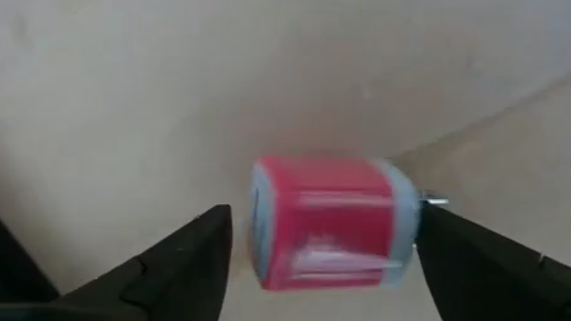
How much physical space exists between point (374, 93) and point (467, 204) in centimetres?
4.2

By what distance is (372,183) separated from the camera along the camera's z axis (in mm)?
96

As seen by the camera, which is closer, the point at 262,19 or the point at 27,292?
the point at 262,19

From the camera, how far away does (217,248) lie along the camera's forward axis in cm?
9.0

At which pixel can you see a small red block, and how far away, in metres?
(333, 222), 0.094 metres

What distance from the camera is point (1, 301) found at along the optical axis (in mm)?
136

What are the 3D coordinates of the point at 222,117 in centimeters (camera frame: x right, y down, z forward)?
(-1.9, -1.3, 12.2)

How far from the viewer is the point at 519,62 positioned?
10.6 cm

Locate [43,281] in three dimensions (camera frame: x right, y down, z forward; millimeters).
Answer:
(-87, 43, 147)

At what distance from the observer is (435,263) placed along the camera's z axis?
9.5 centimetres

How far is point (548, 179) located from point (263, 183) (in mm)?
79

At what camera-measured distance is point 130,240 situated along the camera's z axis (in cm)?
13.9

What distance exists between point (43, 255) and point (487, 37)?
0.16 metres

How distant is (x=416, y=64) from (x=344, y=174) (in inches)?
1.48

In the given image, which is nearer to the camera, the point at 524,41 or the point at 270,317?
the point at 524,41

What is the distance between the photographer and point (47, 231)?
0.14m

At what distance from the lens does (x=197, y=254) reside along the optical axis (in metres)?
0.08

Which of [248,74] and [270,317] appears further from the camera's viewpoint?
[270,317]
